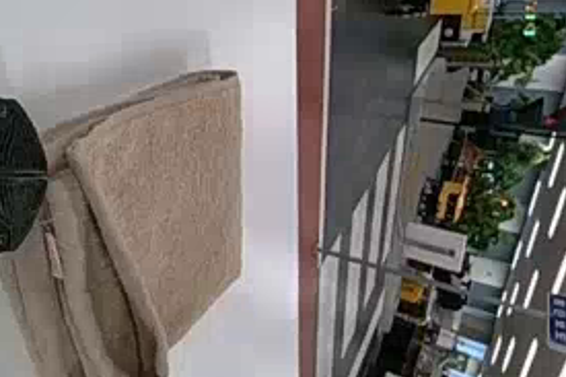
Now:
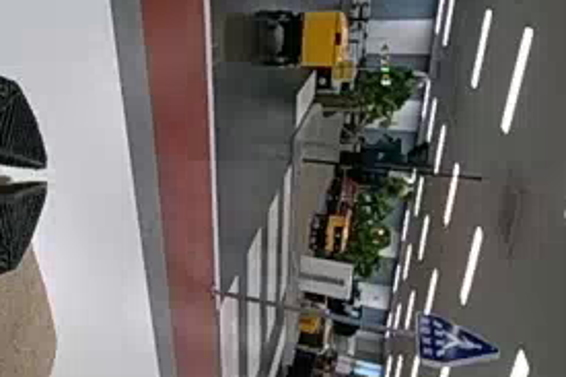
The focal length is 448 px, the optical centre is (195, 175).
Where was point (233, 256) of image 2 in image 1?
[338, 214]
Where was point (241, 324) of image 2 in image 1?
[340, 285]
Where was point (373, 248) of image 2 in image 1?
[492, 220]
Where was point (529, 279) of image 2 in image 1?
out of view
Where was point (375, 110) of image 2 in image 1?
[512, 65]
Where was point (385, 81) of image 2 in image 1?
[529, 31]
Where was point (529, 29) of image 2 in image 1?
out of view
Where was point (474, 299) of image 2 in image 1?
out of view
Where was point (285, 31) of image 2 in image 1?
out of view
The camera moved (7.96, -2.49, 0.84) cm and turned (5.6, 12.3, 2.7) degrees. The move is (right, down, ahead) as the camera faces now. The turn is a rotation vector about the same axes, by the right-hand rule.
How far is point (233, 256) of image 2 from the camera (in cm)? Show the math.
In image 1: (338, 214)
Lens distortion: small
Without the rotation = (338, 214) rotated by (-5.6, -12.3, -2.7) degrees = (241, 252)
Disparity in x = 241 − 233 = 8 px, too small to triangulate
Depth by eye ≈ 420.9 cm
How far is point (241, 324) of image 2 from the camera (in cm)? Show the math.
In image 1: (340, 285)
Lens distortion: small
Without the rotation = (340, 285) rotated by (-5.6, -12.3, -2.7) degrees = (248, 322)
Disparity in x = 248 − 241 = 7 px, too small to triangulate
Depth by eye ≈ 472.1 cm
